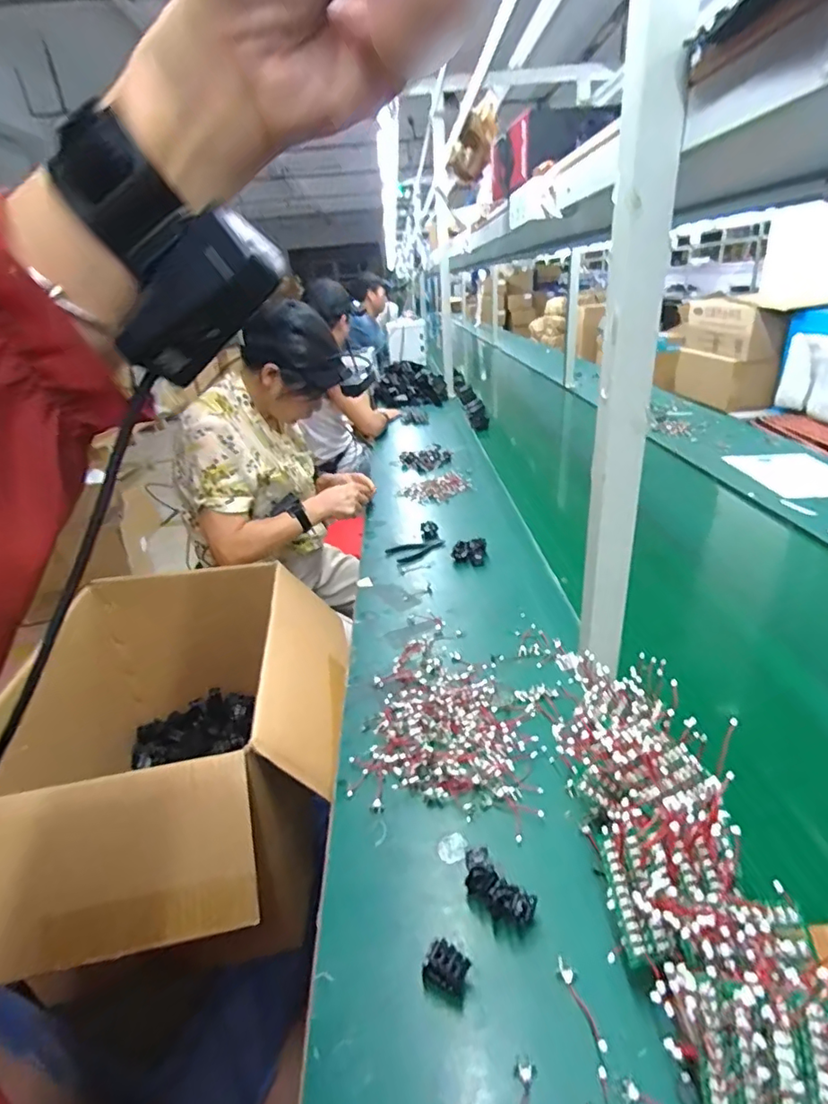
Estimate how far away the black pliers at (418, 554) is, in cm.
106.2
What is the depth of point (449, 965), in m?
0.40
